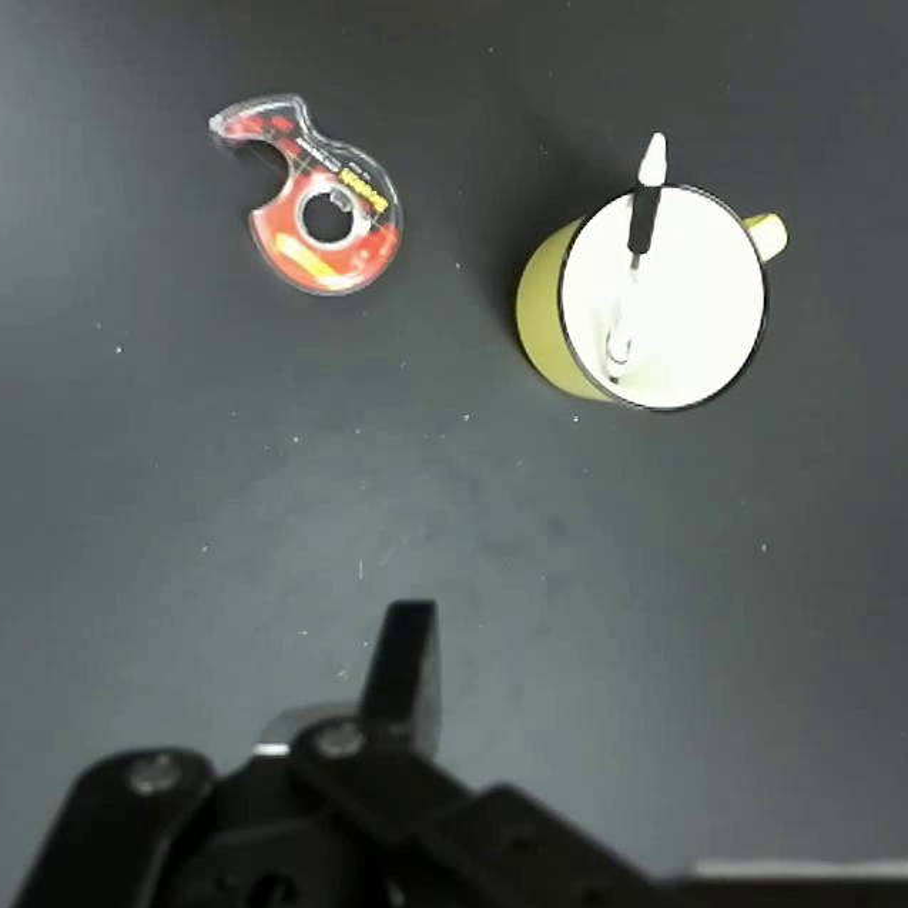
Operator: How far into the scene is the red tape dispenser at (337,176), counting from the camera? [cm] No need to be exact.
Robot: That's 46 cm.
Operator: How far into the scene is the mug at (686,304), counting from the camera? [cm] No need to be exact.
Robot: That's 45 cm.
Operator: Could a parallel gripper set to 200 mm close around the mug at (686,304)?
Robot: Yes
